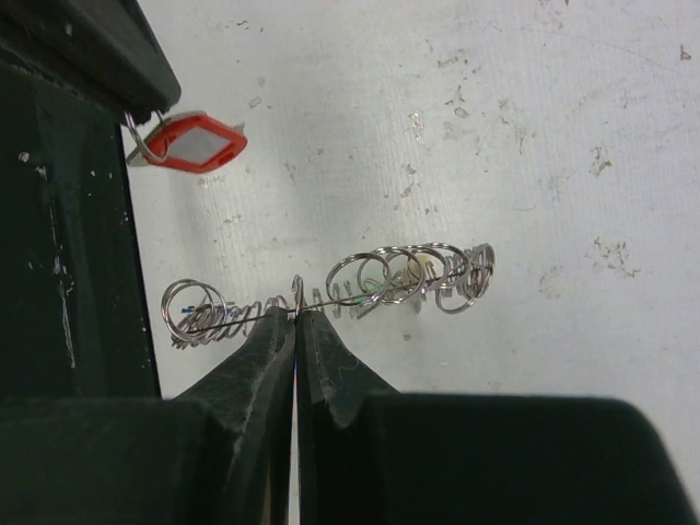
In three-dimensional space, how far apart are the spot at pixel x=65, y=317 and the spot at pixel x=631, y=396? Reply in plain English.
The estimated distance from the spot at pixel x=631, y=396 to the spot at pixel x=65, y=317 is 0.431 m.
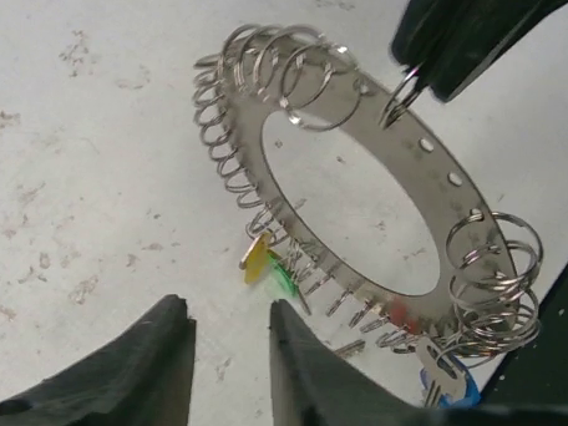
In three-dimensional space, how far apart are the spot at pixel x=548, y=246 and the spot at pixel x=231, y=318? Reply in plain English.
The estimated distance from the spot at pixel x=231, y=318 to the spot at pixel x=548, y=246 is 0.208 m.
